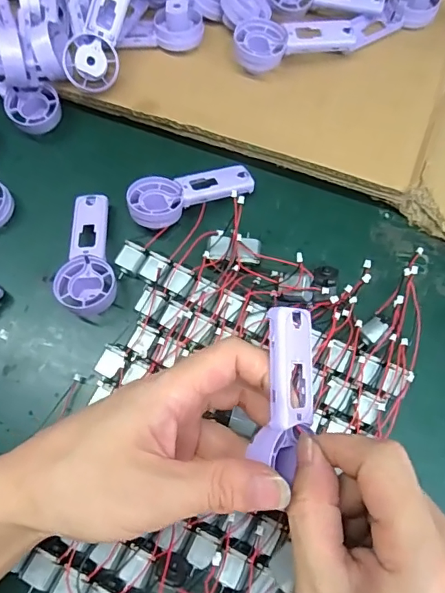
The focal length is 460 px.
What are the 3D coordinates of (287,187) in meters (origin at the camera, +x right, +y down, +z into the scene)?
(0.051, -0.085, 0.363)

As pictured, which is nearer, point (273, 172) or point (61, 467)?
point (61, 467)

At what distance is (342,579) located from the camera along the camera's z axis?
18.2 centimetres

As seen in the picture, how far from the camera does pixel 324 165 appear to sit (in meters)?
0.335

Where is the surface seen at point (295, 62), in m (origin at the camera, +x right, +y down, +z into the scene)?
(0.058, -0.185, 0.366)

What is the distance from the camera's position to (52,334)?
0.327 meters

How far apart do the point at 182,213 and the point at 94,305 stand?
3.70 inches

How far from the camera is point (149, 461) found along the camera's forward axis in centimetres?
19.7

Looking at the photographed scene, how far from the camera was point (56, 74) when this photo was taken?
1.150 feet

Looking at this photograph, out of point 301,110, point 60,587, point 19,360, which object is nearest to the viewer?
point 60,587

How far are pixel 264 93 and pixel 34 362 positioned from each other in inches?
10.27

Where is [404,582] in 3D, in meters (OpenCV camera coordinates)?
(0.065, 0.102, 0.166)

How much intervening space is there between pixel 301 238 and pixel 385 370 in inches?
4.51

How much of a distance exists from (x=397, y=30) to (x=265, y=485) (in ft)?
1.201

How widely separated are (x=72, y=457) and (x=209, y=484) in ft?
0.193

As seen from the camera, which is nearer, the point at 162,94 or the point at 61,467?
the point at 61,467

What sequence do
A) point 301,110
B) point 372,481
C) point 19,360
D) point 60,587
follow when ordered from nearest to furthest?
1. point 372,481
2. point 60,587
3. point 19,360
4. point 301,110

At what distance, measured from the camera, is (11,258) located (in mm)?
347

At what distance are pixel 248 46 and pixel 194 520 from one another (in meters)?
0.333

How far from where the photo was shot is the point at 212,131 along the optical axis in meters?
0.347

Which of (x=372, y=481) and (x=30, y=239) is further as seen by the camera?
(x=30, y=239)

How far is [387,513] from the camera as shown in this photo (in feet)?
0.581

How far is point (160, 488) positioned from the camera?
19.3 centimetres
